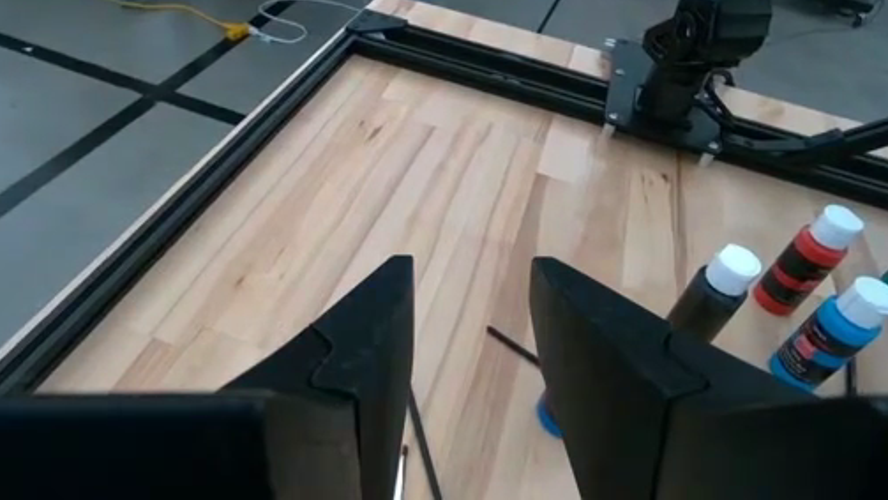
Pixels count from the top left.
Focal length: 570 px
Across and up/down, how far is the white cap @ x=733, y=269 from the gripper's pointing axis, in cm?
right by 18.7 cm, then down by 11.8 cm
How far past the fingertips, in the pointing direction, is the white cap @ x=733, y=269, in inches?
9.0 in
